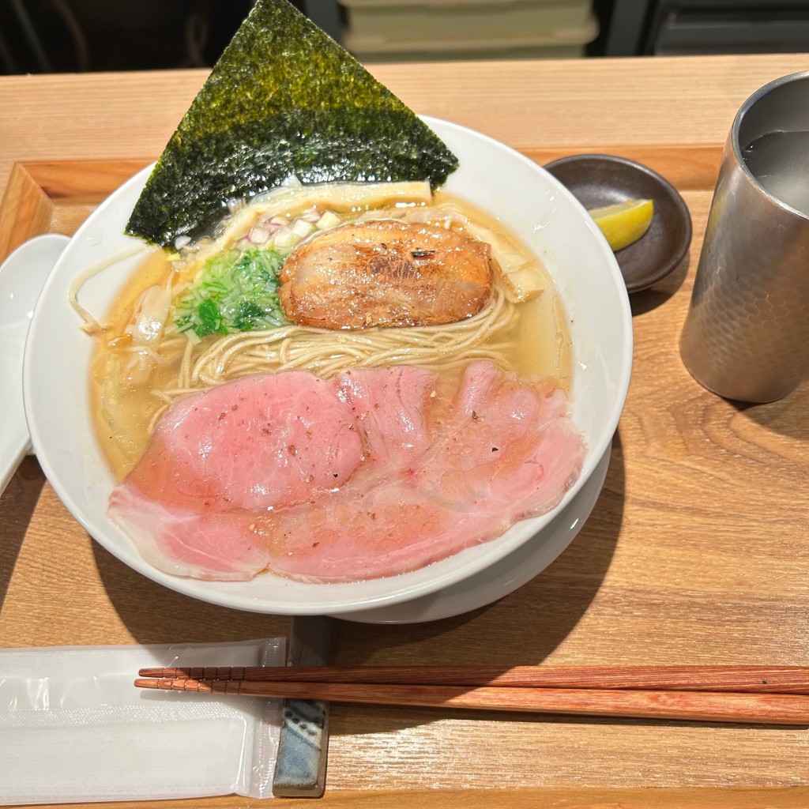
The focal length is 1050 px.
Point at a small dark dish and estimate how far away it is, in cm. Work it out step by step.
Pixel: (632, 186)
Edges: (581, 155), (677, 263)
Size in pixels = √((677 - 581)² + (263 - 155)²) = 144 px
True size ≈ 6.3 cm
Depth = focal length · true size / size in pixels = 1050 · 6.3 / 144 = 45.9 cm
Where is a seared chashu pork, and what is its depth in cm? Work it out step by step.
Pixel: (385, 276)
Edges: (281, 282), (491, 271)
Size in pixels = √((491 - 281)² + (282 - 271)²) = 210 px
True size ≈ 8.3 cm
Depth = focal length · true size / size in pixels = 1050 · 8.3 / 210 = 41.5 cm
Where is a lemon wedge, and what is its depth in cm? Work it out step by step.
Pixel: (624, 221)
Edges: (600, 228), (653, 212)
Size in pixels = √((653 - 600)² + (228 - 212)²) = 55 px
True size ≈ 2.4 cm
Depth = focal length · true size / size in pixels = 1050 · 2.4 / 55 = 45.8 cm
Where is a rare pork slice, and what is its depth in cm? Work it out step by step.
Pixel: (375, 487)
Edges: (110, 506), (582, 442)
Size in pixels = √((582 - 110)² + (506 - 442)²) = 476 px
True size ≈ 16.9 cm
Depth = focal length · true size / size in pixels = 1050 · 16.9 / 476 = 37.3 cm
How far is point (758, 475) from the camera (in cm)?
40.4
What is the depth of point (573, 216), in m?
0.40
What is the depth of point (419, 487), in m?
0.37
